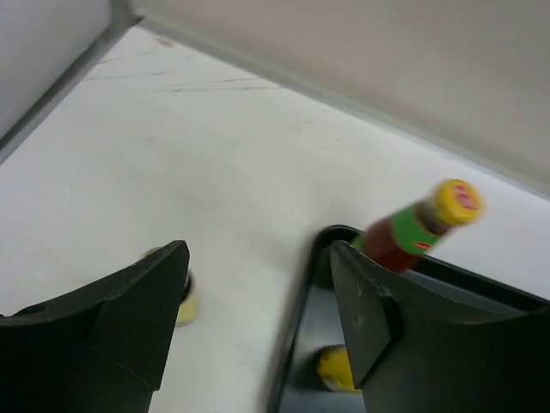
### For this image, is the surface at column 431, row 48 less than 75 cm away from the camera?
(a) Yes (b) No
(a) Yes

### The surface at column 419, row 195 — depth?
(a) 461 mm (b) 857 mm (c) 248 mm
(a) 461 mm

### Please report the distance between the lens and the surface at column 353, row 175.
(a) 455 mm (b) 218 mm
(a) 455 mm

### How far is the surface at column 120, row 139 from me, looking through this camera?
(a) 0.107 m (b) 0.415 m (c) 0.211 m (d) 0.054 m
(b) 0.415 m

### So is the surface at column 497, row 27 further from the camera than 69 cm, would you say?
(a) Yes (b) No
(b) No

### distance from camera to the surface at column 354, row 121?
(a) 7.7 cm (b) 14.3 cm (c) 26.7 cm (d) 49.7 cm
(d) 49.7 cm

